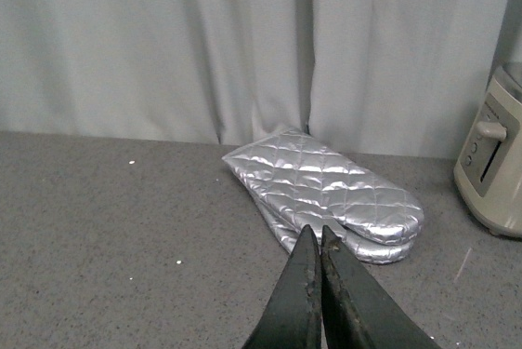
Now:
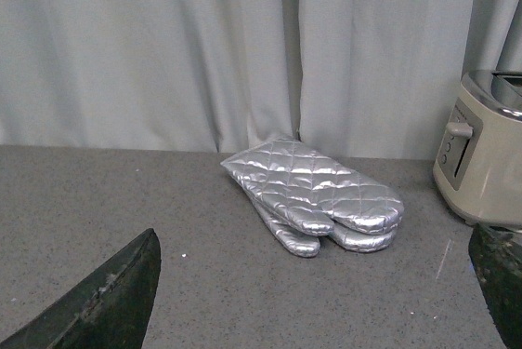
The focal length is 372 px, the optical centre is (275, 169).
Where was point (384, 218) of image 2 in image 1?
[402, 227]
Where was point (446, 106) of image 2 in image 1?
[472, 101]
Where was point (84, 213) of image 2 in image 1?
[71, 210]
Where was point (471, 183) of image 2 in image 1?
[500, 190]
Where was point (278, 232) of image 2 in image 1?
[283, 238]
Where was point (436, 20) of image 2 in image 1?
[467, 5]
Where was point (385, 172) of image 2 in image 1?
[401, 171]
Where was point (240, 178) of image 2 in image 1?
[242, 175]
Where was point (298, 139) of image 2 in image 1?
[307, 132]
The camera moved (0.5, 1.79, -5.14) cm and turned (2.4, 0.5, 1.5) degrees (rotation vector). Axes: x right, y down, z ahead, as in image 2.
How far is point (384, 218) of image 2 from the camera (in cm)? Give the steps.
In image 1: (402, 227)
Lens distortion: small
Without the rotation = (402, 227) rotated by (-2.4, -0.5, -1.5) degrees = (401, 240)
Parallax in y = 240 - 218 = 22 px
Pixels from centre = 240 - 169 = 71 px
Depth = (focal length * move down - pixels from centre * move ahead) / parallax = (372 * 1.79 - 71 * (-5.14)) / 22 = (665.88 - (-364.94)) / 22 = 1030.82 / 22 = 46.9 cm
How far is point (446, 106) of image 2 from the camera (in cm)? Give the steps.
In image 1: (472, 101)
Lens distortion: small
Without the rotation = (472, 101) rotated by (-2.4, -0.5, -1.5) degrees = (465, 112)
Parallax in x = 465 - 446 = 19 px
Pixels from centre = 465 - 275 = 190 px
Depth = (focal length * move right - pixels from centre * move ahead) / parallax = (372 * 0.5 - 190 * (-5.14)) / 19 = (186 - (-976.6)) / 19 = 1162.6 / 19 = 61.2 cm
